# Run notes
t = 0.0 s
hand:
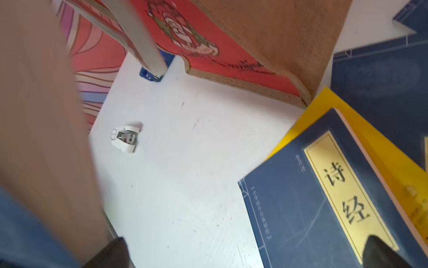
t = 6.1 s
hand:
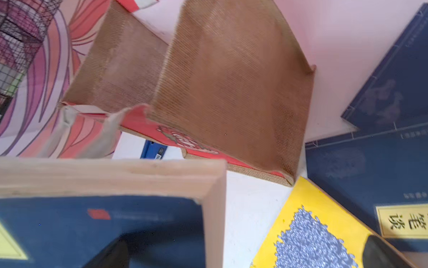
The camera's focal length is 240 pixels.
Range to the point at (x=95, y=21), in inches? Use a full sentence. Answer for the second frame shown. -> The point at (x=95, y=21) has a depth from the camera of 28.8 inches.
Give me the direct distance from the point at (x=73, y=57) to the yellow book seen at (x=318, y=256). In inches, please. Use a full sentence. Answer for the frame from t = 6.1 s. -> The distance from the point at (x=73, y=57) to the yellow book seen at (x=318, y=256) is 29.0 inches.
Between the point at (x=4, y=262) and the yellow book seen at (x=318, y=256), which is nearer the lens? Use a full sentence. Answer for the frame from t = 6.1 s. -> Of the yellow book seen at (x=318, y=256) and the point at (x=4, y=262), the lower depth value goes to the point at (x=4, y=262).
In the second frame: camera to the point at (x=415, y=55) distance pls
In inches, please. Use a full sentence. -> As far as I can tell, the point at (x=415, y=55) is 11.0 inches from the camera.
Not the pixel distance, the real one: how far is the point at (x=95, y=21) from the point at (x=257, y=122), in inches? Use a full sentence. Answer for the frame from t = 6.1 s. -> Measured in 3D, the distance from the point at (x=95, y=21) to the point at (x=257, y=122) is 25.9 inches.
